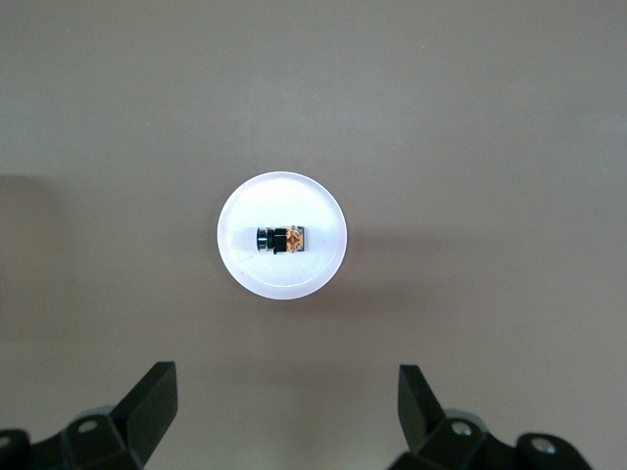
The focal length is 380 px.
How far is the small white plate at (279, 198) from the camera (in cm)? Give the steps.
Physical size: about 18.4 cm
Opposite edges: (217, 235), (346, 235)
Size in pixels = 346 - 217 = 129 px
Distance = focal length * physical size / size in pixels = 380 * 18.4 / 129 = 54.2 cm
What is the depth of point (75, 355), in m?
0.59
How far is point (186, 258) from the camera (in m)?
0.56
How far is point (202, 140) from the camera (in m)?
0.54
